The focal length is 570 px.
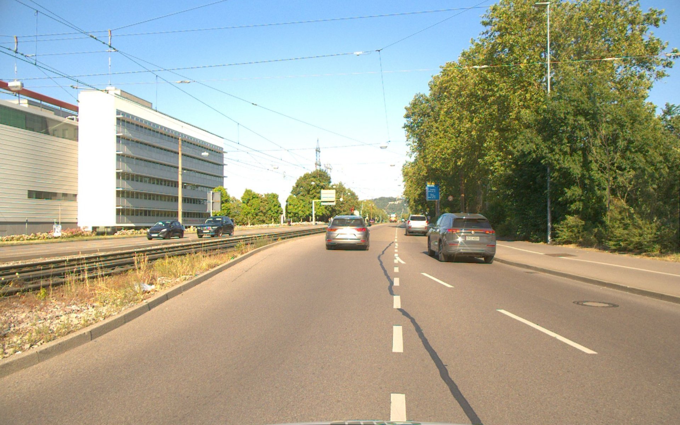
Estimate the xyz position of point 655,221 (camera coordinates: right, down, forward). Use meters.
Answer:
(11.02, 0.41, 20.33)

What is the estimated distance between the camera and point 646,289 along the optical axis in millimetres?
11864

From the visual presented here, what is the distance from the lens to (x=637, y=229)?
20.1m

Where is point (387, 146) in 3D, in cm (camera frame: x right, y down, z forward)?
(388, -546, 5246)

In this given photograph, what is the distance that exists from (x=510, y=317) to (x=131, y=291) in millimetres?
6487

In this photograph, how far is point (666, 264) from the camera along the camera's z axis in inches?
633

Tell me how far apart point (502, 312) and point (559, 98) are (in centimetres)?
2068

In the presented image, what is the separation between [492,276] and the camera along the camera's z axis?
584 inches

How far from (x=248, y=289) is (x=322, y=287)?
1533 mm

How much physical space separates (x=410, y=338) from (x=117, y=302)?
466cm

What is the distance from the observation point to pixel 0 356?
551 centimetres

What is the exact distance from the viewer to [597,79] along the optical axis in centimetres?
2651

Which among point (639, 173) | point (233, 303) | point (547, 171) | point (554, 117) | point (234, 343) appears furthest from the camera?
point (547, 171)

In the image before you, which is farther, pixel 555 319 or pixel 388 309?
pixel 388 309

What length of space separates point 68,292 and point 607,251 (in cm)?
1863

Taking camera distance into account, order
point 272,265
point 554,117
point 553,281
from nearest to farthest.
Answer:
point 553,281 < point 272,265 < point 554,117

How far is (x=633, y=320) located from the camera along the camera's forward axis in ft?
28.2

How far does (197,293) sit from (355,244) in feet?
42.5

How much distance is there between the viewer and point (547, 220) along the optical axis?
1214 inches

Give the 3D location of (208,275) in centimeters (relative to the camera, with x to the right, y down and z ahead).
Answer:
(-307, 141, 1279)

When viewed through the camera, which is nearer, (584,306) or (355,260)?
(584,306)

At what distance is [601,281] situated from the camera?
13574 mm
